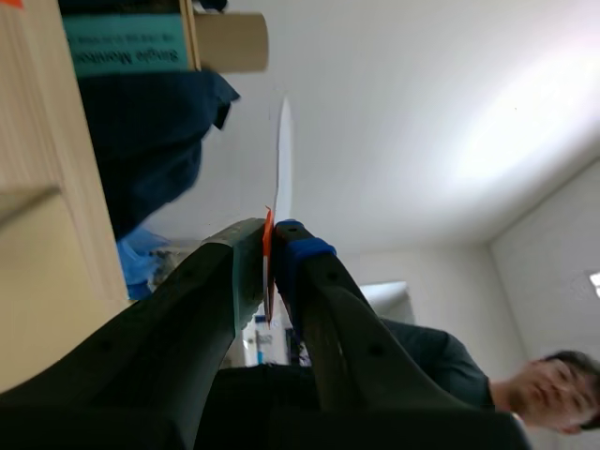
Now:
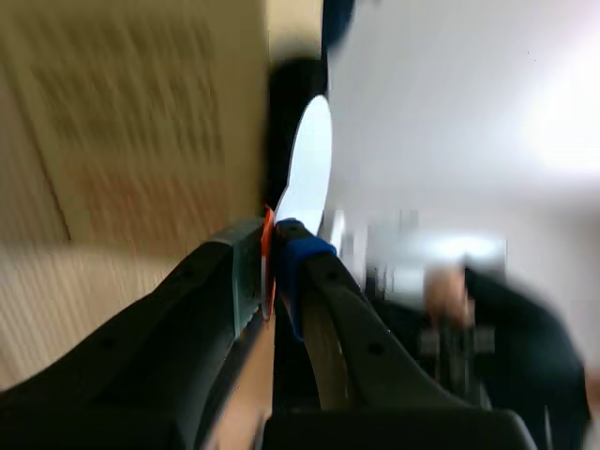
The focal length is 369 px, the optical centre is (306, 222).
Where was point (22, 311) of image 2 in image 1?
out of view
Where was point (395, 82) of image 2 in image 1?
[268, 164]
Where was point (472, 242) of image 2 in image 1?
[377, 282]
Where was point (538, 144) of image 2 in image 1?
[406, 191]
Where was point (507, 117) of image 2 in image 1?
[374, 175]
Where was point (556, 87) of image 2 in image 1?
[405, 146]
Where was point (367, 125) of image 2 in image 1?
[253, 202]
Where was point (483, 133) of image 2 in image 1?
[358, 190]
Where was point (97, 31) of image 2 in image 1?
out of view
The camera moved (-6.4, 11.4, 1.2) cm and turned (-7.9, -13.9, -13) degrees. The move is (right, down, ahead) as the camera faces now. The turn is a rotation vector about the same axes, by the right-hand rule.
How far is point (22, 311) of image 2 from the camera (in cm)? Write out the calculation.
Match in image 1: out of view, so can't triangulate
Depth by eye ≈ 15.6 cm
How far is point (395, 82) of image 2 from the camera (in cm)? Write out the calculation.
Match in image 1: (268, 164)
Lens distortion: small
With the camera's turn undone = (268, 164) rotated by (7.9, 13.9, 13) degrees = (378, 113)
Parallax in y = 113 − 82 = 31 px
Pixels from centre = 113 − 222 = -109 px
Depth = (focal length × move down − pixels from centre × move ahead) / parallax = (369 × 11.4 − (-109) × 1.2) / 31 = (4206.6 − (-130.8)) / 31 = 4337.4 / 31 = 139.9 cm
